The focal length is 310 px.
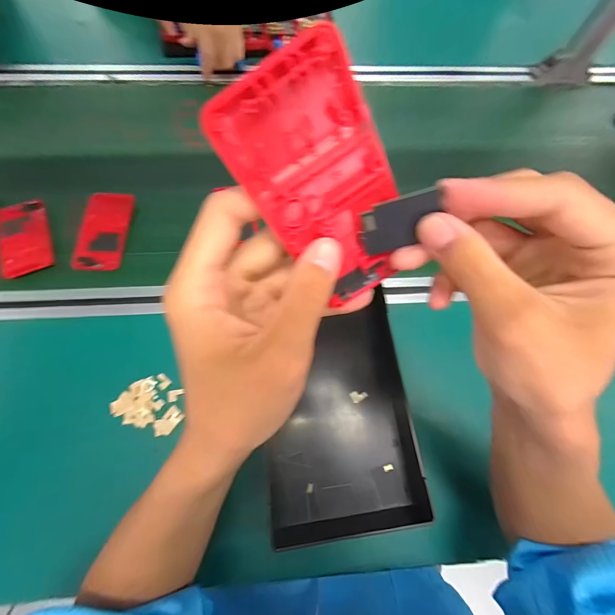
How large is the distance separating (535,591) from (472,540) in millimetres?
114

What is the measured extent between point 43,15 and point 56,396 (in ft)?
2.856

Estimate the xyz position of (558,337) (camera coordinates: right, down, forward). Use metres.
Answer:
(0.113, 0.014, 0.140)

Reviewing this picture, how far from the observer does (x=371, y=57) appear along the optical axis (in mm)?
948

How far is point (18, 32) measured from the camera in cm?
70.2

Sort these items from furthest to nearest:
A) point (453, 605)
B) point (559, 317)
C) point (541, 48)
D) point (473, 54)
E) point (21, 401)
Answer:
point (473, 54) > point (541, 48) > point (21, 401) > point (453, 605) > point (559, 317)

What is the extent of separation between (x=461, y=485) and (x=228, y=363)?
0.362 m

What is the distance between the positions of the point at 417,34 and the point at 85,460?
1.374 m

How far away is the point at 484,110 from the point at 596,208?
758 millimetres

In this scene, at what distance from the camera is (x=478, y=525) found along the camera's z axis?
34.7cm

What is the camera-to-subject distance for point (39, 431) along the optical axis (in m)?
0.608

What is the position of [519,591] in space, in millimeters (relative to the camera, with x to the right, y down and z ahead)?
(172, 230, 252)

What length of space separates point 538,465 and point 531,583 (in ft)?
0.402

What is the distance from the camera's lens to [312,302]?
5.87 inches

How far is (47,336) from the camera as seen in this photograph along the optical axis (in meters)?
0.627

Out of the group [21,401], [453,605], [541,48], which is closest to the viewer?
[453,605]

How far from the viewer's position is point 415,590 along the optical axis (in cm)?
39.4

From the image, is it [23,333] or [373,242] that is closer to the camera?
[373,242]

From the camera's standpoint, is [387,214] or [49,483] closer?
[387,214]

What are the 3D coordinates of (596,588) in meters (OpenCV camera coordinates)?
(0.194, 0.189, 0.209)

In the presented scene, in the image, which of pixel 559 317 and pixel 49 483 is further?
pixel 49 483

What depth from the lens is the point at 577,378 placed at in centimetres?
14.4

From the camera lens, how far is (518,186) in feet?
0.434
